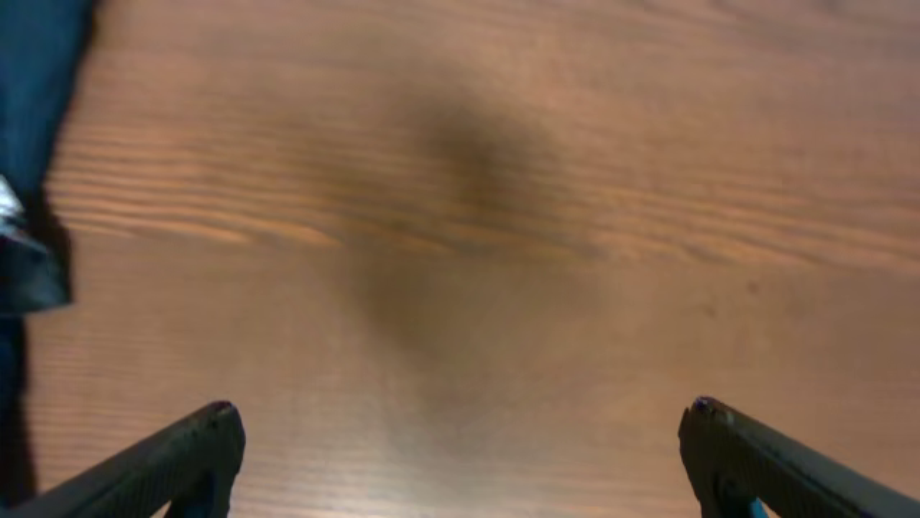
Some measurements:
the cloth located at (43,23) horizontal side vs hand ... left
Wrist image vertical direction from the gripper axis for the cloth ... up
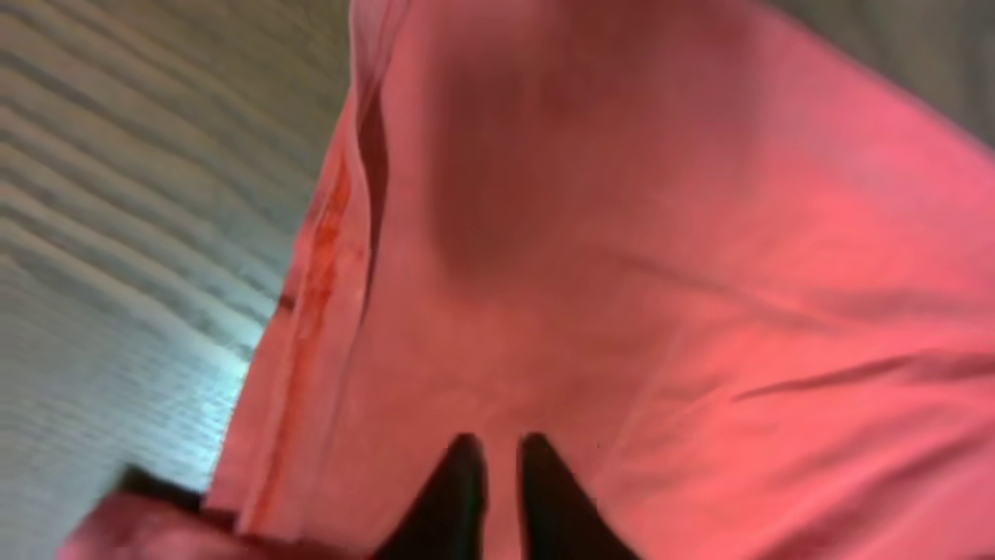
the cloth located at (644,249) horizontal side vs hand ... right
